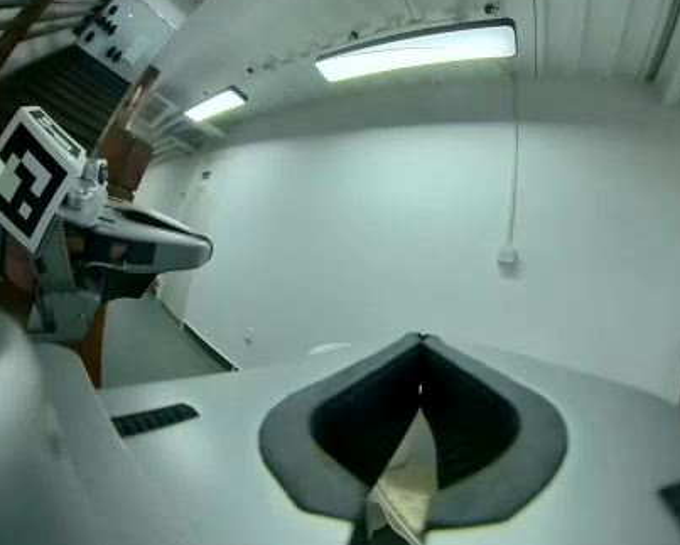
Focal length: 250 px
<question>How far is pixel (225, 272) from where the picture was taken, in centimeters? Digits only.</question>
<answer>235.6</answer>
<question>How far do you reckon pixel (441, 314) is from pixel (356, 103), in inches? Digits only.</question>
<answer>63.6</answer>
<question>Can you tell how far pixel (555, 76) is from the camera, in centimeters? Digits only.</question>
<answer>81.2</answer>
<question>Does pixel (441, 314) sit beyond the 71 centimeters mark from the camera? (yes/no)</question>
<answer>Yes</answer>
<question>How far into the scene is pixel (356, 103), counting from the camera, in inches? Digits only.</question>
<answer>66.2</answer>
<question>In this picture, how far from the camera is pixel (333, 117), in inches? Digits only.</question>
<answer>71.3</answer>
